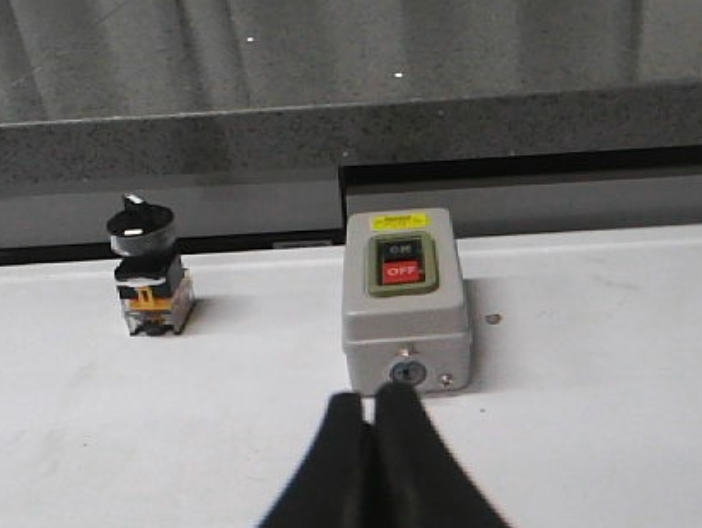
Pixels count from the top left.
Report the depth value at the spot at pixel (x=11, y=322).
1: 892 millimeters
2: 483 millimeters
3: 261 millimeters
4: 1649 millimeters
2

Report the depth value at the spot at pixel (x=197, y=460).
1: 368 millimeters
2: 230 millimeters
1

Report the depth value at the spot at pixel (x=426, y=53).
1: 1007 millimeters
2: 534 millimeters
2

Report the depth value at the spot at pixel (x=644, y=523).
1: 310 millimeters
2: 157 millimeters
1

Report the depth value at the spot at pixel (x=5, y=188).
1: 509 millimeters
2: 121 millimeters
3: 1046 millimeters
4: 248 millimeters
1

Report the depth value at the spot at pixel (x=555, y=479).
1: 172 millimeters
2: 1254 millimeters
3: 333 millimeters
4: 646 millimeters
3

